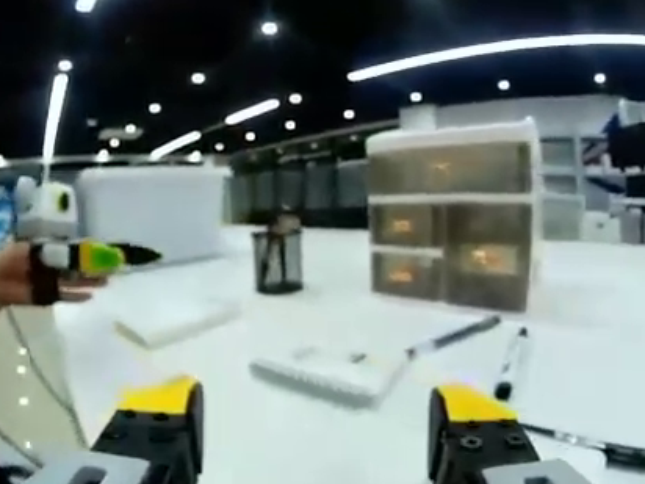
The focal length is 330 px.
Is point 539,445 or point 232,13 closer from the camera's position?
point 539,445

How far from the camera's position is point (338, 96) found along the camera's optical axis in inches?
201.94

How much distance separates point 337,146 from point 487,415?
5.499m

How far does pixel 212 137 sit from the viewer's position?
5439mm

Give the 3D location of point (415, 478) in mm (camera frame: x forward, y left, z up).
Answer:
(140, -50, -127)

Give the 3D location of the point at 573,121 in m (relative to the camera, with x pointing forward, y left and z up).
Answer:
(3.653, -3.742, 1.764)

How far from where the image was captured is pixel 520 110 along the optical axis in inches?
165.99

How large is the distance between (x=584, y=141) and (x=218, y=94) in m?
5.542

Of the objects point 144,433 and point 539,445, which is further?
point 539,445

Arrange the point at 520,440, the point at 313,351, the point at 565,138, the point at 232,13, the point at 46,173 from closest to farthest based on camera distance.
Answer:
1. the point at 520,440
2. the point at 313,351
3. the point at 232,13
4. the point at 565,138
5. the point at 46,173

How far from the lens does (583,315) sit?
31.3 centimetres

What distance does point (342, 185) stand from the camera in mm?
5393

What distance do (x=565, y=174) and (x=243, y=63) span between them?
4.673 m

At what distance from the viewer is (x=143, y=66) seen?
3.328m

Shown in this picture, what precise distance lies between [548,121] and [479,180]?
512.6cm

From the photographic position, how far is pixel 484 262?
1.190 ft

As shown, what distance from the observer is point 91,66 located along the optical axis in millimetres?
2956

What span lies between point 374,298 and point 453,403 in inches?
15.11

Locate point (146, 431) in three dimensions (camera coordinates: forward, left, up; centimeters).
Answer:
(7.1, 4.8, -5.2)

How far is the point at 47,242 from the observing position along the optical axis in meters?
0.266

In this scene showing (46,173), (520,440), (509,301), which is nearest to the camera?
(520,440)

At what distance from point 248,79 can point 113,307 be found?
14.857 feet

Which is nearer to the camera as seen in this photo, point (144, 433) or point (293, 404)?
point (144, 433)
